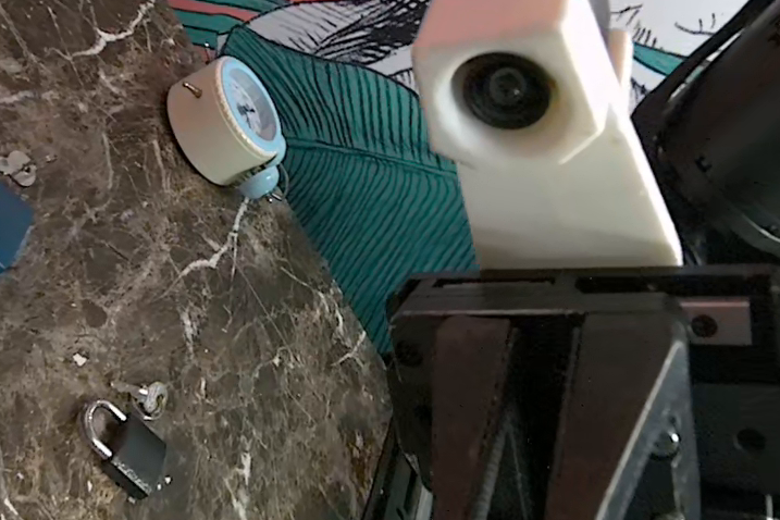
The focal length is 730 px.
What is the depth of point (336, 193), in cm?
75.5
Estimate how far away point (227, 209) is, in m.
0.59
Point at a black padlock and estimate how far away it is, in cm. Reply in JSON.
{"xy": [127, 444], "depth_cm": 37.7}
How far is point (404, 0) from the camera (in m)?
0.68
